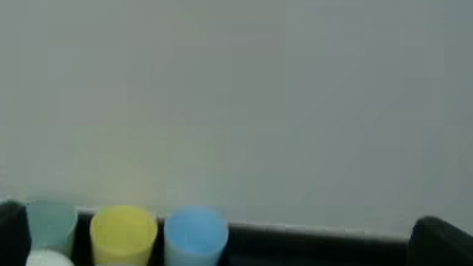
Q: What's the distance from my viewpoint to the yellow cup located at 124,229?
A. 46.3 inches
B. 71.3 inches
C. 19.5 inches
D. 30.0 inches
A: C. 19.5 inches
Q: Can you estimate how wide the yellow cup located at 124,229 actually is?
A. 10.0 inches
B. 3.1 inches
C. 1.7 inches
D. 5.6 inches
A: B. 3.1 inches
